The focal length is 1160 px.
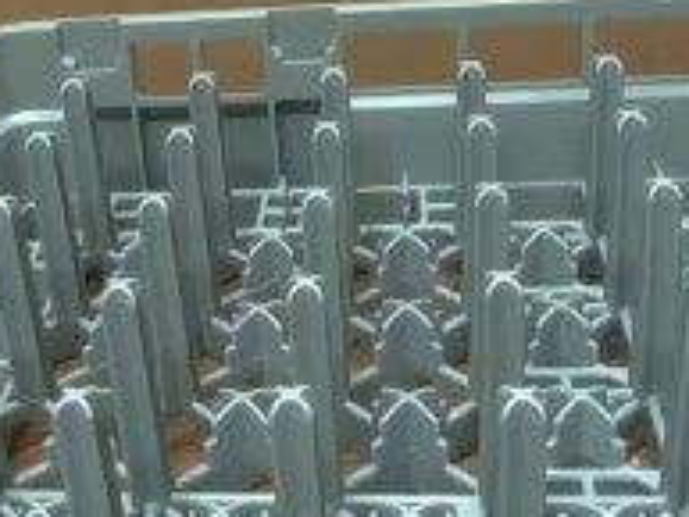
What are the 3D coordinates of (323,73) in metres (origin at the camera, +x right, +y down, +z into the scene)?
(-0.011, -0.081, 0.504)

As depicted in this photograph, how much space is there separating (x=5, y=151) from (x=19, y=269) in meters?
0.15

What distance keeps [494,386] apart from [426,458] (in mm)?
36

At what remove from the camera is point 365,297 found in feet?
1.50

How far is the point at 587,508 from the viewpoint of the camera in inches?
12.77

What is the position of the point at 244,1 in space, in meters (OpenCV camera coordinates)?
(-0.053, -0.134, 0.593)

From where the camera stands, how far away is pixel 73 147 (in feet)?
1.59

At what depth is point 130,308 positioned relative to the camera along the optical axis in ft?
1.08

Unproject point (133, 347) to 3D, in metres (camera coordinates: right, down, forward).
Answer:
(-0.062, 0.025, 0.334)

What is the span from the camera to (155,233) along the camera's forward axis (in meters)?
0.37

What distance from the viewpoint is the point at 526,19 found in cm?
49.0

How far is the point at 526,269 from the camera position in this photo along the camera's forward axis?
454 millimetres

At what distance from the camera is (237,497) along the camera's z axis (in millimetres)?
354

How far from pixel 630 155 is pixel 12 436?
0.26 meters

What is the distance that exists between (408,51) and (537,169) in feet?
0.26

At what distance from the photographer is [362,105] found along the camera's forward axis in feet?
1.67
